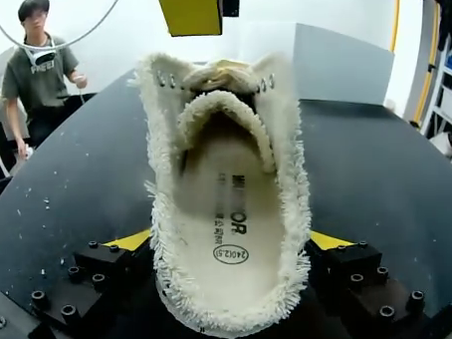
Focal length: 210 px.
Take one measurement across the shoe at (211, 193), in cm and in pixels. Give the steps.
Physical size: about 7.2 cm
Edges: (152, 199), (309, 185)
Size in pixels = sqrt((309 - 152)^2 + (199 - 185)^2) = 158 px
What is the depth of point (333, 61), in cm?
33.2
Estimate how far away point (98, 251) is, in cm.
6.7
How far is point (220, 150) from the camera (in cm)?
14.9
